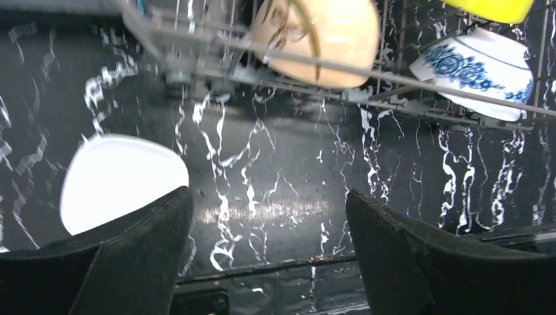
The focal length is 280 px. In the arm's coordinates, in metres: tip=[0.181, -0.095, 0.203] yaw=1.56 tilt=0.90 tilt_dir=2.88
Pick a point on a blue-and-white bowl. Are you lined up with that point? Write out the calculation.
Blue-and-white bowl: pixel (473, 63)
Where the gripper would land if lowered vertically: (222, 172)
Error right in the image ≈ 0.207 m
Error up in the image ≈ 0.102 m
Image right, in the arm's axes = (cos(yaw), sin(yaw)) = (cos(1.56), sin(1.56)) = (0.011, 1.000)
Image up, in the arm's axes = (-sin(yaw), cos(yaw)) = (-1.000, 0.011)
Move = error right * image right + error up * image up = 0.207 * (0.011, 1.000) + 0.102 * (-1.000, 0.011) = (-0.100, 0.208) m
Target = tip + move = (0.181, -0.095) + (-0.100, 0.208) = (0.081, 0.113) m
Distance to move = sqrt((-0.100)^2 + 0.208^2) = 0.231 m
Lined up (within 0.02 m)? 0.231 >= 0.02, so no
